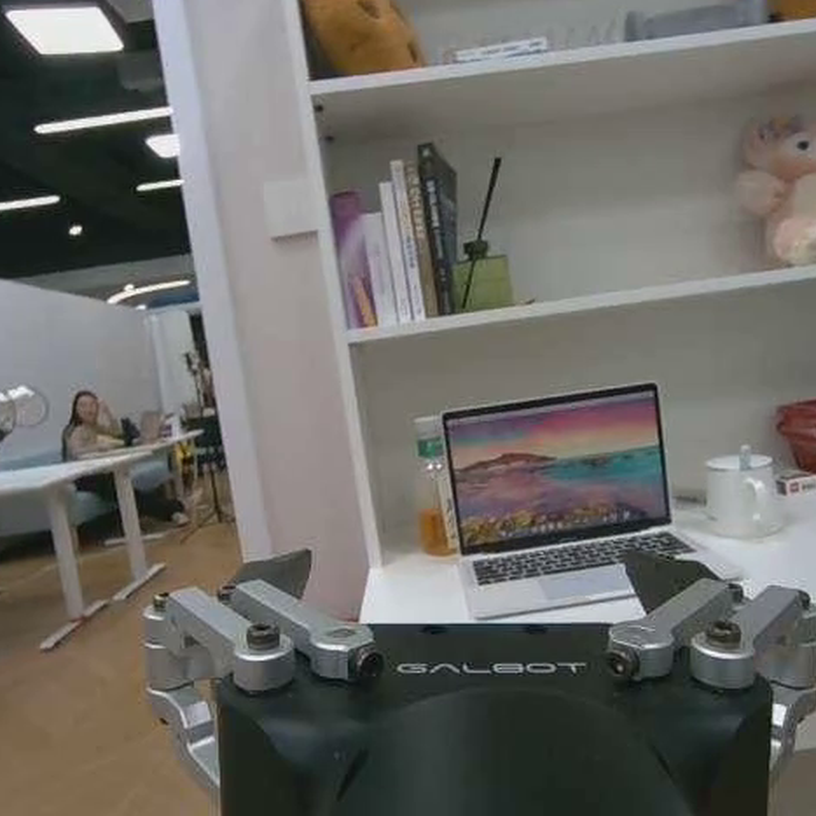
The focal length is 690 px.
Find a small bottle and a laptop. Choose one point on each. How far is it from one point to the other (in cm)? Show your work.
Small bottle: pixel (428, 430), depth ≈ 101.1 cm
Laptop: pixel (558, 476), depth ≈ 94.4 cm
Difference in the image plane ≈ 18.8 cm
Depth difference = 101.1 - 94.4 = 6.7 cm
Distance = sqrt(difference in the image plane^2 + depth difference^2) = sqrt(18.8^2 + 6.7^2) = 20.0 cm
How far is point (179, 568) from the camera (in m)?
4.190
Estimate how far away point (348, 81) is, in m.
0.945
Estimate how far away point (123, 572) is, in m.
4.244
